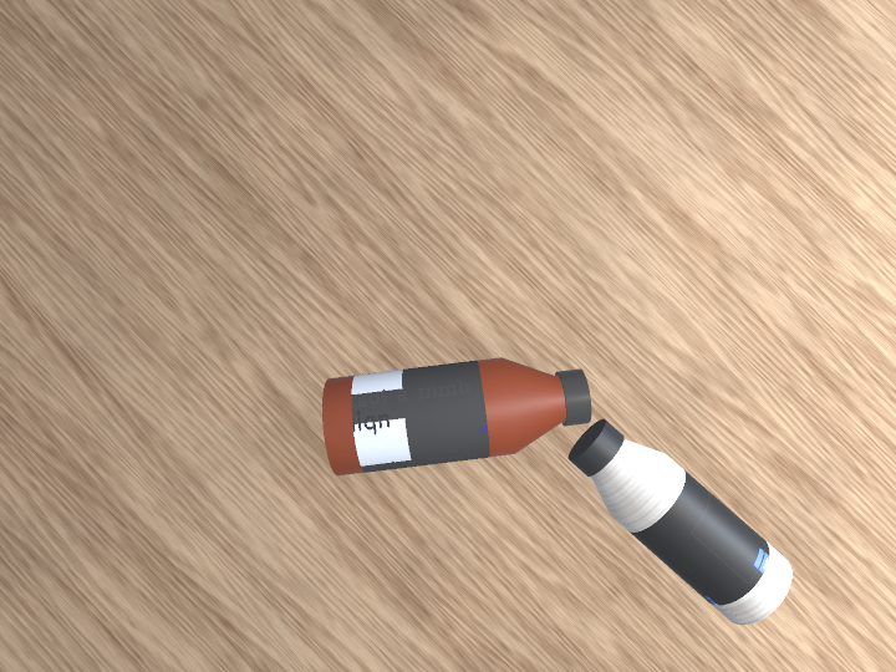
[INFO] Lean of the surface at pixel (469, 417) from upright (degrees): 85°
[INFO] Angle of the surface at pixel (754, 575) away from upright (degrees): 83°
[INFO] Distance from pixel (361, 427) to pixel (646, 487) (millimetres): 148 mm
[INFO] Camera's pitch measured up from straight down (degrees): 4°
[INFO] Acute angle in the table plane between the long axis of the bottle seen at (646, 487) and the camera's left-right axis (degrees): 41°
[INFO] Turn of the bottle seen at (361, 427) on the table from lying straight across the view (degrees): 7°
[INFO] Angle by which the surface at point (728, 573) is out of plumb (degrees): 77°
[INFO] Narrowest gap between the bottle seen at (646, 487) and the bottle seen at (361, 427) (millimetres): 6 mm
